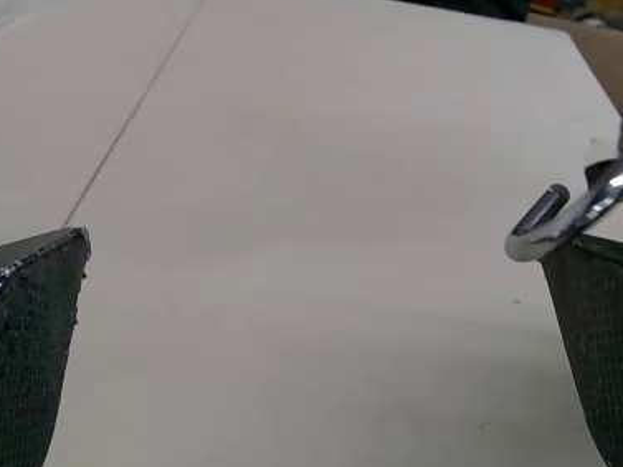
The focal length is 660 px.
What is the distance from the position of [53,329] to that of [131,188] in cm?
27.8

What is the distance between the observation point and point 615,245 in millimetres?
93

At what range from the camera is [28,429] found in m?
0.075

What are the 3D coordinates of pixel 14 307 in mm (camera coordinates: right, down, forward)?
(-33, 8, 71)

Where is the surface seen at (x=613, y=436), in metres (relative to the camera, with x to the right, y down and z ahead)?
(0.037, 0.025, 0.085)

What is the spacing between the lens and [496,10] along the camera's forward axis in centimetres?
83.5

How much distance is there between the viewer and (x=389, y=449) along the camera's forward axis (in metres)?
0.252

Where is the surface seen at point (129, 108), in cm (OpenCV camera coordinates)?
(-11.9, -8.2, 41.6)

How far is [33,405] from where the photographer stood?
0.250 feet

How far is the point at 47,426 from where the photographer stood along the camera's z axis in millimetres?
80

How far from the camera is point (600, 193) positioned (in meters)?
0.090

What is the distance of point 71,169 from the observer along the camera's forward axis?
354mm

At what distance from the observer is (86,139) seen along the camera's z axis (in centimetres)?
38.0
